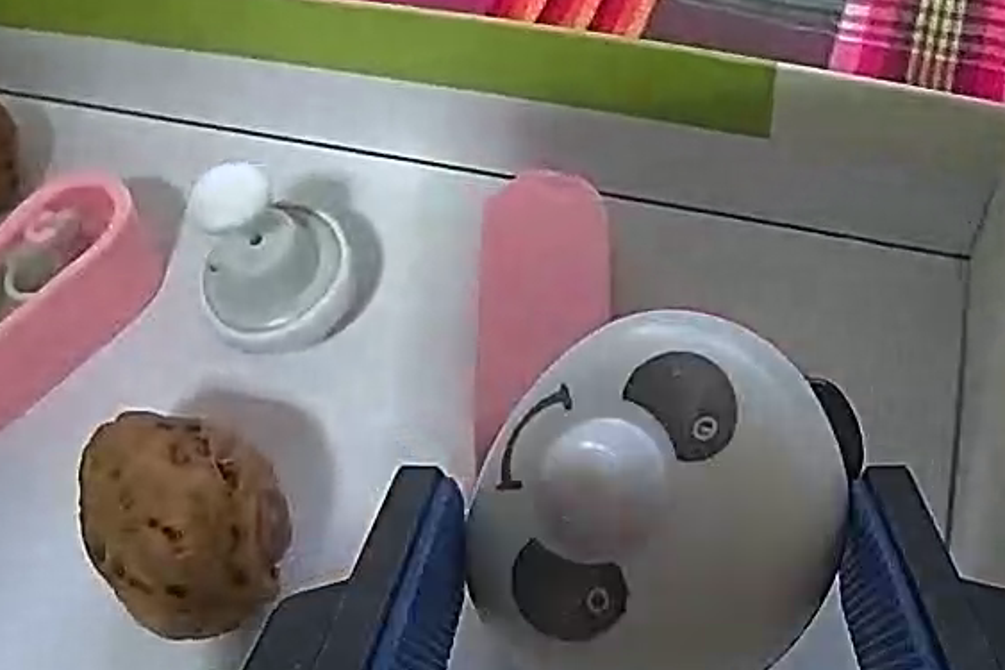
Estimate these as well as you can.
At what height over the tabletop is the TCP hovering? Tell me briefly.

The tips are 0.7 inches up.

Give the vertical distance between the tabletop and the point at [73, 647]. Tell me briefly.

It's 0.0 inches up.

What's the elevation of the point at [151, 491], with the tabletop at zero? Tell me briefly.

It's 1.0 inches up.

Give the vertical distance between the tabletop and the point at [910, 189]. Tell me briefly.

Its height is 0.6 inches.

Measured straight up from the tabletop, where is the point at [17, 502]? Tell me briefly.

Its height is 0.0 inches.

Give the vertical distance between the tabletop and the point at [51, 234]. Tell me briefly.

It's 0.6 inches up.

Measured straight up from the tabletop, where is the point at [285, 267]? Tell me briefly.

Its height is 0.7 inches.

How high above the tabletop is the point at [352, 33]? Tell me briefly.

Its height is 1.2 inches.

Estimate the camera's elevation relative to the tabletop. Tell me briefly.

It's 5.6 inches up.

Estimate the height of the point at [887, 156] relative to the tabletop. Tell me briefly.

It's 0.9 inches up.

